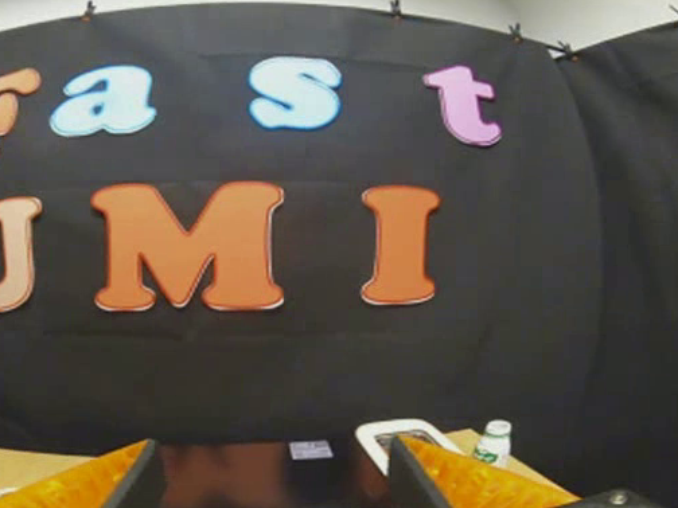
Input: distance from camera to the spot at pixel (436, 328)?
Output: 104.1cm
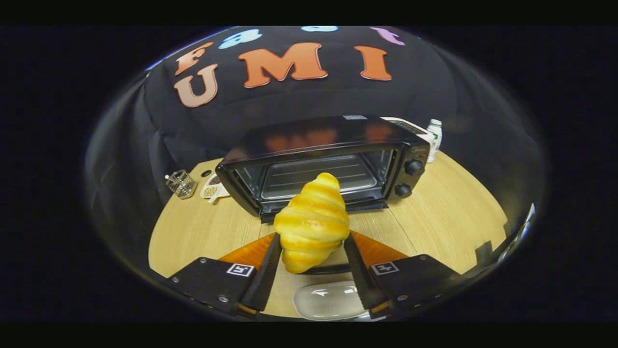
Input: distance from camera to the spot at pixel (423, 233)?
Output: 26.8cm
